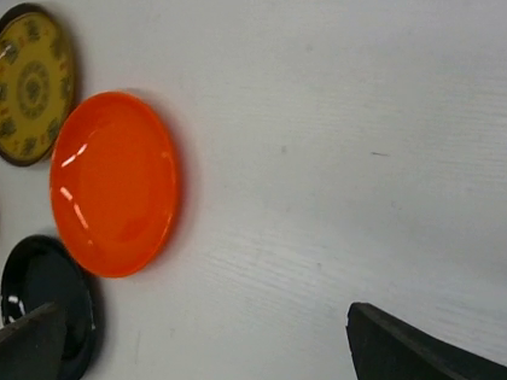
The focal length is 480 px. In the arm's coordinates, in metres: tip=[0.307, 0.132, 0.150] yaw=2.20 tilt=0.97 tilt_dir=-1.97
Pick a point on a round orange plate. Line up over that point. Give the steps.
Round orange plate: pixel (114, 161)
Spot straight below the gripper: (370, 267)
Error right in the picture ≈ -0.210 m
Error up in the picture ≈ 0.077 m
Picture right, in the arm's axes = (cos(yaw), sin(yaw)) = (cos(2.20), sin(2.20)) = (-0.589, 0.808)
Picture up, in the arm's axes = (-sin(yaw), cos(yaw)) = (-0.808, -0.589)
Move = error right × picture right + error up × picture up = -0.210 × (-0.589, 0.808) + 0.077 × (-0.808, -0.589) = (0.061, -0.215) m
Target = tip + move = (0.307, 0.132) + (0.061, -0.215) = (0.368, -0.083) m
Distance to move = √(0.061² + (-0.215)²) = 0.223 m
Lined up to begin with (within 0.02 m)? 0.223 ≥ 0.02, so no
